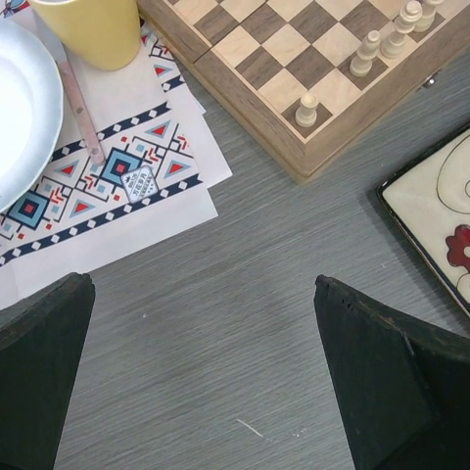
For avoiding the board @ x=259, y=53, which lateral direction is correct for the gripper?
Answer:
left
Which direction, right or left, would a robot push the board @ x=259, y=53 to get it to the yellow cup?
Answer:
left
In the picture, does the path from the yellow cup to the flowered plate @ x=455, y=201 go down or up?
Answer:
down
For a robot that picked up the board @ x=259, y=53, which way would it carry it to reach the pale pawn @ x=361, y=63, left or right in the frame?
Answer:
right
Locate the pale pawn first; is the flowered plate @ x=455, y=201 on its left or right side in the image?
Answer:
right
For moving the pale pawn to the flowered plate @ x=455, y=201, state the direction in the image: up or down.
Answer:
down
